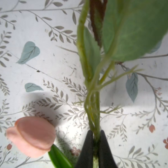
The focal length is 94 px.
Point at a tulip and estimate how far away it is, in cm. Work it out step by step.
Position in the image: (32, 135)
Endpoints: (17, 119), (49, 151)
Size in the image = √((49 - 17)² + (151 - 119)²) = 45 px
Physical size ≈ 4.6 cm
Distance = focal length · physical size / size in the image = 94 · 4.6 / 45 = 9.6 cm
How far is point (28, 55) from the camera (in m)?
0.112
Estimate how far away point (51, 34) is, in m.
0.109
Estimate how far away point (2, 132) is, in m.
0.128
